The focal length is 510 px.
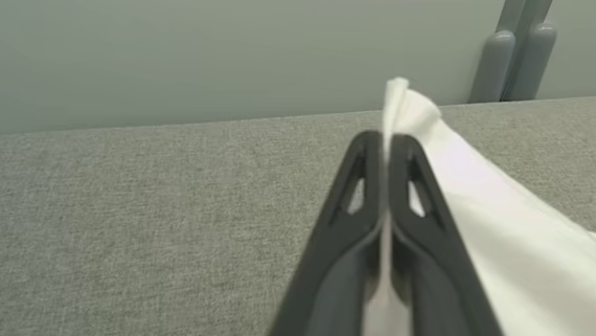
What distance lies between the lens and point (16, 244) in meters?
0.206

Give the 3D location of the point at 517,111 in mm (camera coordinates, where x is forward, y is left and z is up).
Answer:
(269, -120, 30)

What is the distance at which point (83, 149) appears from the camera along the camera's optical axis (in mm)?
245

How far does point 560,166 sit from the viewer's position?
232 millimetres

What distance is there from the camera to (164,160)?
0.786ft

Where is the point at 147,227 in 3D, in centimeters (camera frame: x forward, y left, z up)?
(21.1, 5.7, -2.3)

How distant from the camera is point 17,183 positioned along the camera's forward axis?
229mm

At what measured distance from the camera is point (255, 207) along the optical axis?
219 mm

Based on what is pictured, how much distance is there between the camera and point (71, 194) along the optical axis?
22.4 cm

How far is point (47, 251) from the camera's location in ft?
0.666

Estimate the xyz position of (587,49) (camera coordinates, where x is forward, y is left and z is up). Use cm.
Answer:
(49.9, -30.1, 12.2)

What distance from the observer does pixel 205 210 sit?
217 millimetres
